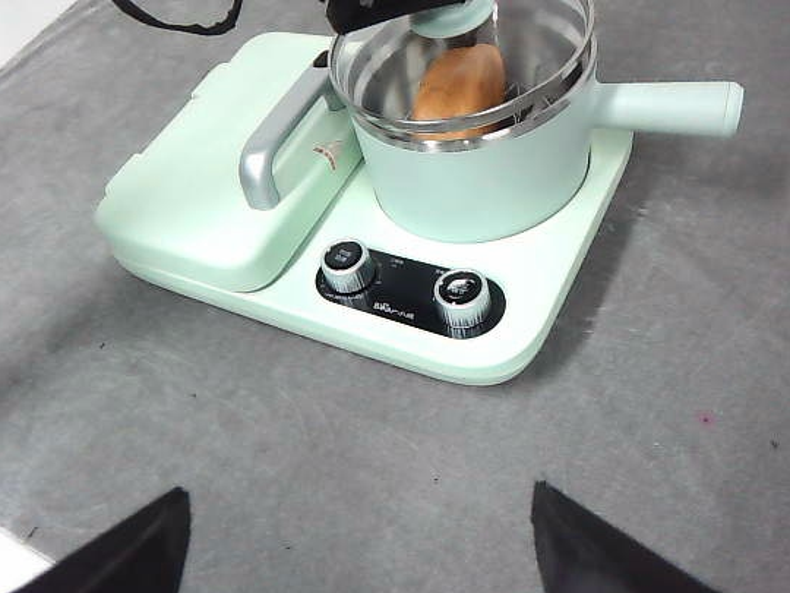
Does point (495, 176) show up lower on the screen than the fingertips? no
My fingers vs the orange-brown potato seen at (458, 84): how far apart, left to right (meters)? right by 0.061
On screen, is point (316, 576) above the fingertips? no
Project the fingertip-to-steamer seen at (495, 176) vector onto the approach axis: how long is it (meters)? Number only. 0.303
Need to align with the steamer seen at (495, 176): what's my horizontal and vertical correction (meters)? right by 0.081 and up by 0.025
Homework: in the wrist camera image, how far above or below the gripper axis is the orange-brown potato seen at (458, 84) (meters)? up by 0.077
